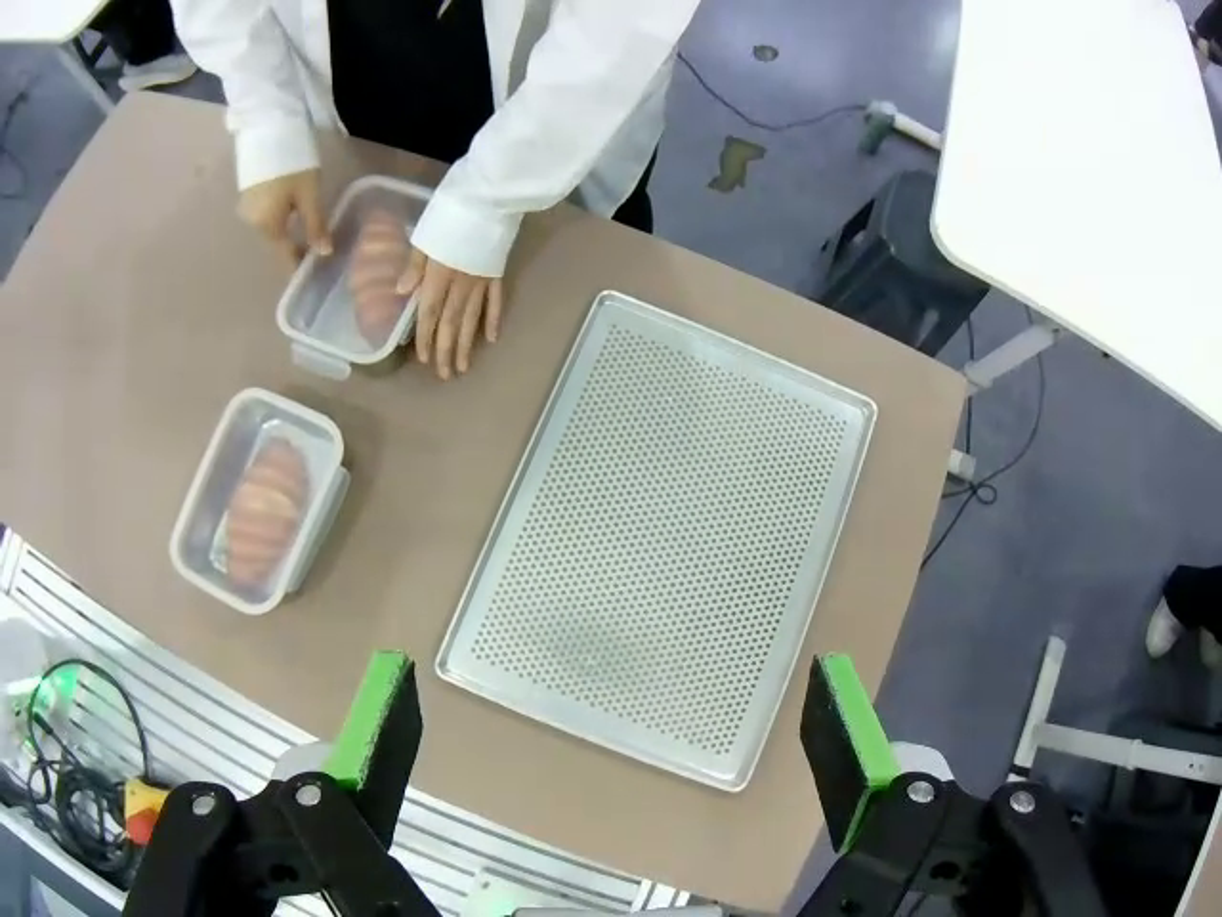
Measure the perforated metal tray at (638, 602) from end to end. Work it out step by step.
True span ≈ 40.7 cm
Opposite edges: (584, 737), (748, 348)
Span in pixels = √((748 - 584)² + (737 - 348)²) = 422 px
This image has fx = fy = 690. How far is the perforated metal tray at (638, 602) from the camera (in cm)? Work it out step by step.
Distance from the camera = focal length · true span / span in pixels = 690 · 40.7 / 422 = 66.5 cm
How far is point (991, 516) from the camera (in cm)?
157.2
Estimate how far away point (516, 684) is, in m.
0.609
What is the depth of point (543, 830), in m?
0.584
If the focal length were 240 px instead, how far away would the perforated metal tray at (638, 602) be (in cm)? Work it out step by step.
Distance from the camera = focal length · true span / span in pixels = 240 · 40.7 / 422 = 23.1 cm
